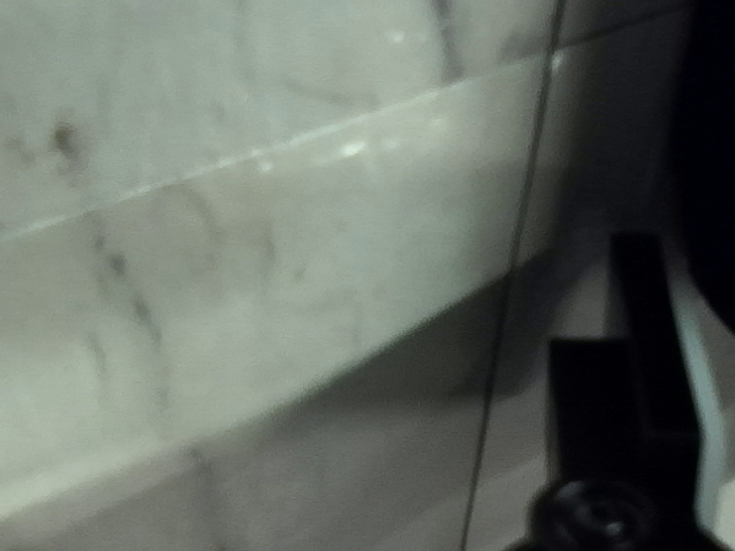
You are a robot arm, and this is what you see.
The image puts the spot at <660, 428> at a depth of 0.110 meters.
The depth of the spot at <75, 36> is 0.091 meters.
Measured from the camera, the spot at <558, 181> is 0.137 meters away.
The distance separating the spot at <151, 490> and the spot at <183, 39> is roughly 0.048 meters.
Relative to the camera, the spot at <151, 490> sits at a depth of 0.126 meters.
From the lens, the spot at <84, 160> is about 0.098 meters away.
